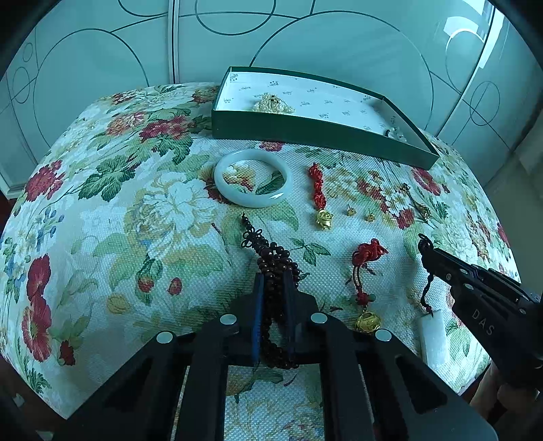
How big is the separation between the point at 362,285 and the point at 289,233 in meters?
0.07

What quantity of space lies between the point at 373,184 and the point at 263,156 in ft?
0.41

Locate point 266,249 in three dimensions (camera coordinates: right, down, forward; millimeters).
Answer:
(-4, 15, 138)

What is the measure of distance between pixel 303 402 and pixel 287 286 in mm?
81

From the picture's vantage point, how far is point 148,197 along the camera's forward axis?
15.7 cm

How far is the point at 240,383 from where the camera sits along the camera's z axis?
9.7cm

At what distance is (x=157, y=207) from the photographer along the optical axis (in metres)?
0.15

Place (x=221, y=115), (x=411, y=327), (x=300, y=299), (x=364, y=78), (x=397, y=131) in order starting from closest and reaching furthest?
(x=300, y=299) < (x=411, y=327) < (x=221, y=115) < (x=397, y=131) < (x=364, y=78)

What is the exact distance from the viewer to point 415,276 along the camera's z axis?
0.15 metres

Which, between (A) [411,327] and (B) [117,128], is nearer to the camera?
(A) [411,327]

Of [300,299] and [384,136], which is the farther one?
[384,136]

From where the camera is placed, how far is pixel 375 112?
34.7 cm

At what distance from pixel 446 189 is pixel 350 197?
0.729 feet

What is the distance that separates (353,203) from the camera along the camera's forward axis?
0.620ft

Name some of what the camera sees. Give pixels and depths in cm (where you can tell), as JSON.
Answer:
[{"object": "white jade bangle", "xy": [253, 178]}, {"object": "green jewelry box", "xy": [305, 131], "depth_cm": 21.0}, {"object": "red-cord gold charm", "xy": [319, 197]}, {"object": "dark wooden bead bracelet", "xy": [277, 261]}]

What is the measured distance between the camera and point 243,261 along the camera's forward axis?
141 millimetres

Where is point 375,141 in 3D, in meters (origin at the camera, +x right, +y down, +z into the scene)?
(0.126, -0.106, 0.221)

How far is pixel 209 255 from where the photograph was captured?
0.458 feet
